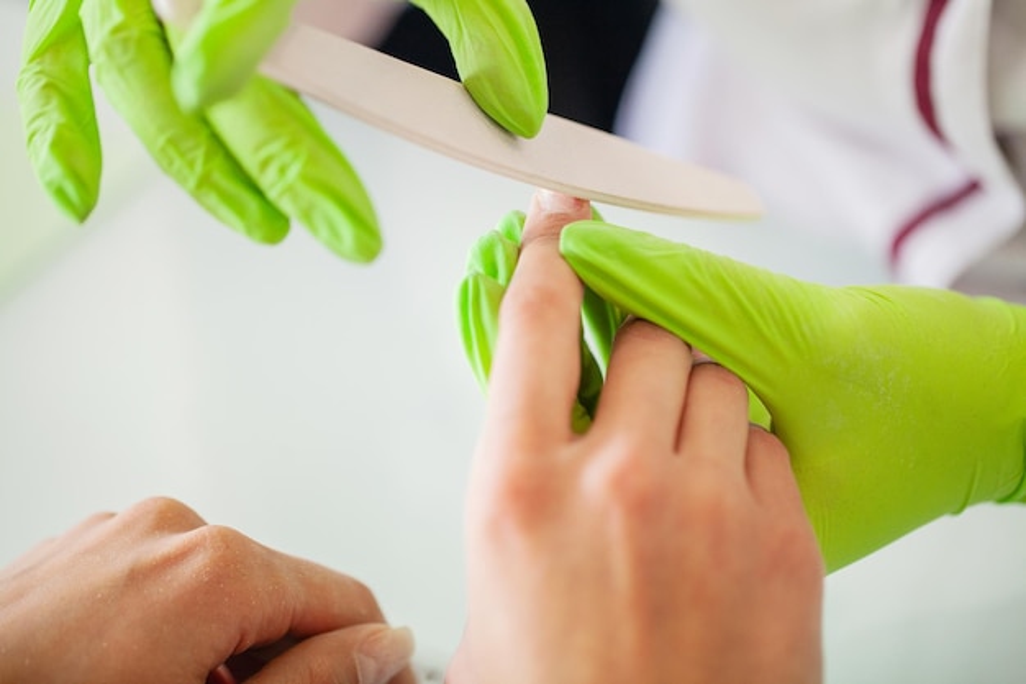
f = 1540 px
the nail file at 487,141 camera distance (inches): 15.2
